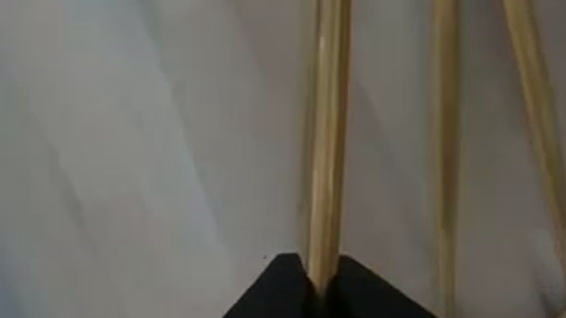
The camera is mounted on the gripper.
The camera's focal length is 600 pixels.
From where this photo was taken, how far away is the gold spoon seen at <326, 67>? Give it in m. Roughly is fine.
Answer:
About 0.16 metres
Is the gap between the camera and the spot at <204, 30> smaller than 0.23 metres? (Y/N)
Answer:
Y
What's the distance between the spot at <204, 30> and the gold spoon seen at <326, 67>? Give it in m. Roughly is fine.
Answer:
About 0.04 metres
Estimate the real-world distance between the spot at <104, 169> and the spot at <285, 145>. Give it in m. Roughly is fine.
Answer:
About 0.06 metres
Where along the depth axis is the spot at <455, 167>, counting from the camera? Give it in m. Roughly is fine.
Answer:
About 0.15 metres
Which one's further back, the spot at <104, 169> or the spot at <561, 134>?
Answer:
The spot at <104, 169>
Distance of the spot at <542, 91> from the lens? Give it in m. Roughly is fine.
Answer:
About 0.14 metres
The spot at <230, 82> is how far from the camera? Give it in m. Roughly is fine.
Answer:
About 0.17 metres
